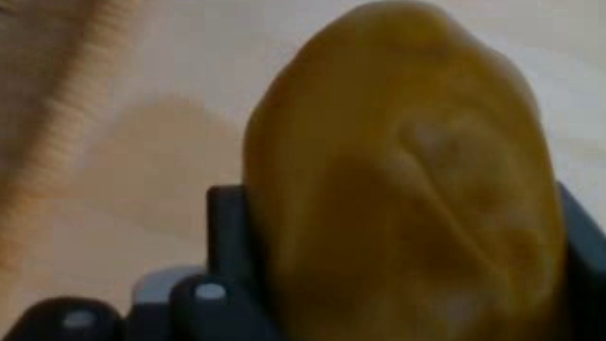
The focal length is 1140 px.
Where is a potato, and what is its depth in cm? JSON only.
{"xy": [413, 201], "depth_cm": 14.5}
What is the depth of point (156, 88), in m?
0.382
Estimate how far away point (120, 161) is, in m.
0.377
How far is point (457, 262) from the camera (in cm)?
14.4
